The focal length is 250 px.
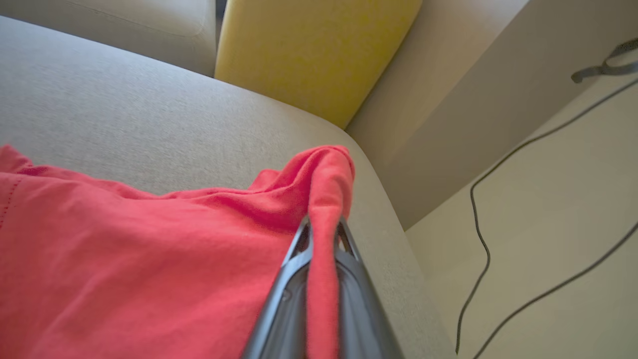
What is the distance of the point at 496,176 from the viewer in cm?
44.1

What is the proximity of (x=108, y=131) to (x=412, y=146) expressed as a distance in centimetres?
39.5

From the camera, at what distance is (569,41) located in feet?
1.000

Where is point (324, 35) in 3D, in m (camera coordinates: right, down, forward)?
(0.010, -0.243, 0.415)

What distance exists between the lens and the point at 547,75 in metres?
0.337

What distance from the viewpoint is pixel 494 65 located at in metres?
0.326

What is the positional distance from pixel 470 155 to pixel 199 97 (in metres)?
0.439

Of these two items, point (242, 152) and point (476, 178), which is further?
point (476, 178)

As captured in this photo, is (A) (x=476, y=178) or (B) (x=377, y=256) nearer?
(B) (x=377, y=256)

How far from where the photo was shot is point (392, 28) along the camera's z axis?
1.345ft

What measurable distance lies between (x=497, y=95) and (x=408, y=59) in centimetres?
15.7

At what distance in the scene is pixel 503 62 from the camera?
1.058 ft

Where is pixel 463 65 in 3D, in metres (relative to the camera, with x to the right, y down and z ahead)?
(0.202, -0.159, 0.342)

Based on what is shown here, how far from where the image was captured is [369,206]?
0.341 metres

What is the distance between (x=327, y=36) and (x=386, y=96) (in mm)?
151

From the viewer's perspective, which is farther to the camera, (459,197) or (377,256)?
(459,197)

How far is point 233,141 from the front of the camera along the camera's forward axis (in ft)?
0.915
